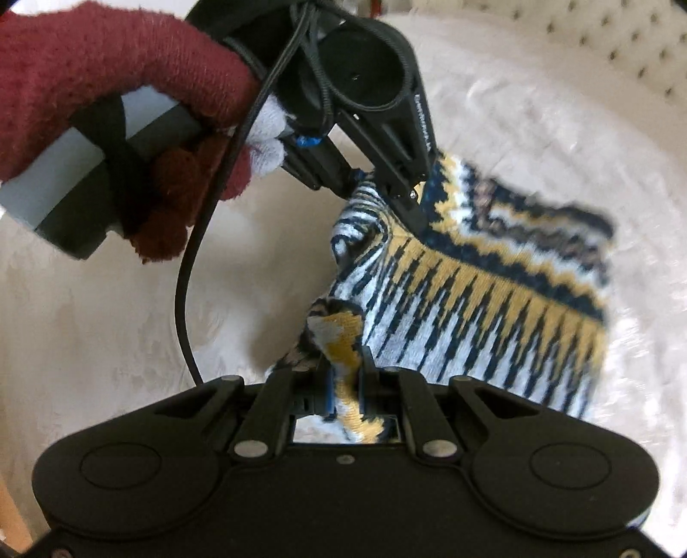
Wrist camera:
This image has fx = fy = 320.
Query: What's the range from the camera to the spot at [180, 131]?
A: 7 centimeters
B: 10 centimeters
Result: B
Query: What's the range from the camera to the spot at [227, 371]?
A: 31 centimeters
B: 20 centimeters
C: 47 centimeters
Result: B
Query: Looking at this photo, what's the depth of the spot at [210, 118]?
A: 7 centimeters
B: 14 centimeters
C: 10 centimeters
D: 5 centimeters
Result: C
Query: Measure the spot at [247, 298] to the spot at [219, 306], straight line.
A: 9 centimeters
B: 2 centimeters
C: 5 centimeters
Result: B
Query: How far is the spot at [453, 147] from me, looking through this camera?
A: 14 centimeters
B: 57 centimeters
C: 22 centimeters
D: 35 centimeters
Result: D
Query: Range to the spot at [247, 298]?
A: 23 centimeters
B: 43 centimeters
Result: A
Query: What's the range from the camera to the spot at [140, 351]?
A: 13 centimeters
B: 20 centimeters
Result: B
